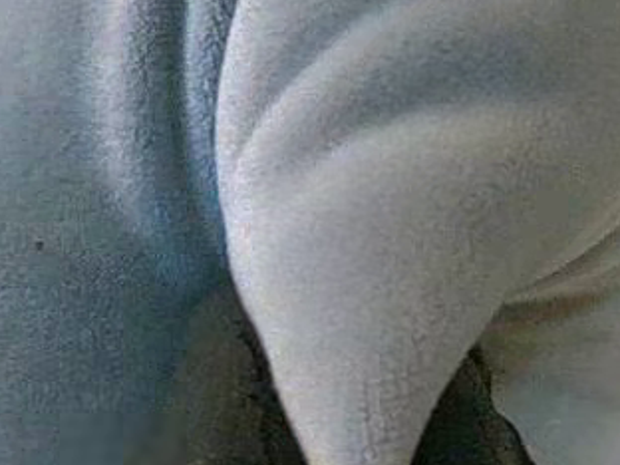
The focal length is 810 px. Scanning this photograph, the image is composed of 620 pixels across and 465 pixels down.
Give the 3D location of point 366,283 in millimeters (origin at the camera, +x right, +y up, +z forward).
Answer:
(4, -4, 66)

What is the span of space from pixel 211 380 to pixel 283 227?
1.5 centimetres

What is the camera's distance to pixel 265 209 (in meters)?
0.074

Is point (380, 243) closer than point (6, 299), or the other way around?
point (380, 243)

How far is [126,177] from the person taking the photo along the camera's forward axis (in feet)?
0.306

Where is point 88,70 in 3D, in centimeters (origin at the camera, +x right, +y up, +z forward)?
(-2.7, 1.9, 9.7)

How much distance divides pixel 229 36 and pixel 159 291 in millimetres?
29

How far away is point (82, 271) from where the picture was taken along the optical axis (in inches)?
3.64

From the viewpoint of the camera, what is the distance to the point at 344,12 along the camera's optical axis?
78mm

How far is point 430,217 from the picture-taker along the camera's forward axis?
68 millimetres

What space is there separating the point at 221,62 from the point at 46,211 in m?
0.027

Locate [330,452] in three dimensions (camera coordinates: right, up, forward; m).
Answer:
(0.001, -0.017, 0.062)

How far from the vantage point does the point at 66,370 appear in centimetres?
9.0

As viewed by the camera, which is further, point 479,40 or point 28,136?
point 28,136

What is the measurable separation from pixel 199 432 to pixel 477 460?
0.85 inches

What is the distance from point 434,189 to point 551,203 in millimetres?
14

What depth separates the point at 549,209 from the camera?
0.076m

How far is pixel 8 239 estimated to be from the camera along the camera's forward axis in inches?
3.68

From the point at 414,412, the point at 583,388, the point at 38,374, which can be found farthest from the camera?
the point at 583,388

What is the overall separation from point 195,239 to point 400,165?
30 millimetres

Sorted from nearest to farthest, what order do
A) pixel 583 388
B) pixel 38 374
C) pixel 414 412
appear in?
pixel 414 412
pixel 38 374
pixel 583 388

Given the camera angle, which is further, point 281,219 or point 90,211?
point 90,211

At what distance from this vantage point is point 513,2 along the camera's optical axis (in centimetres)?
8.0
